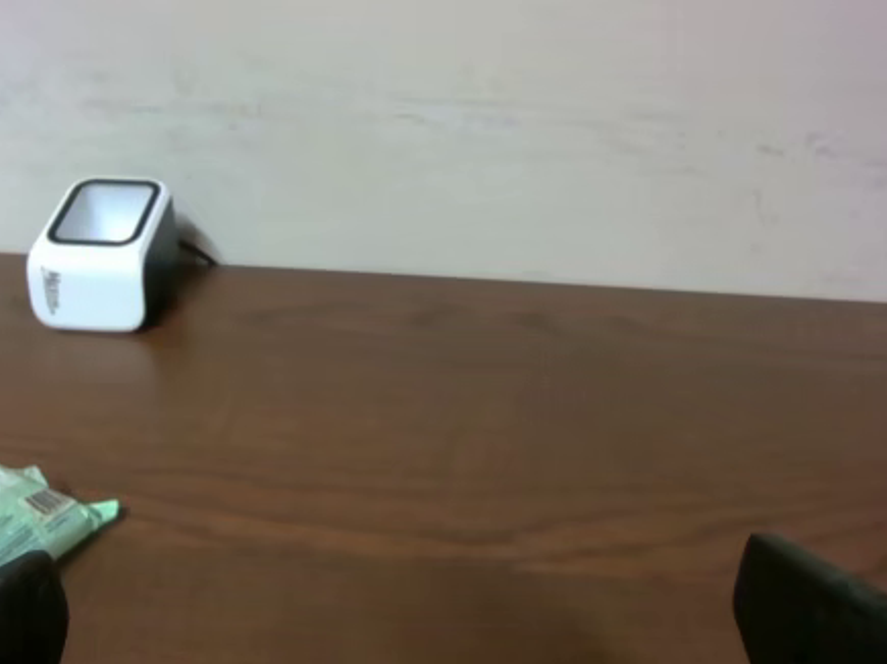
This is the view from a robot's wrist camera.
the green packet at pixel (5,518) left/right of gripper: Left
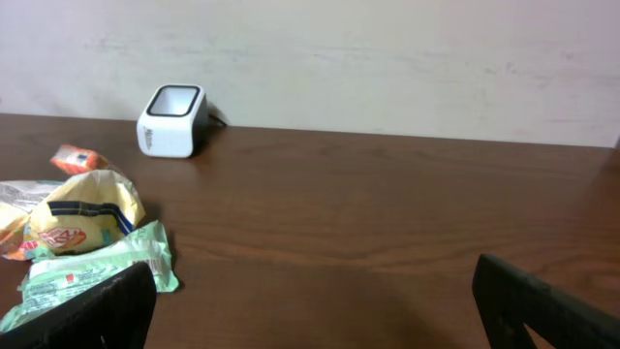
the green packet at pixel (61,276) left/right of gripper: Left
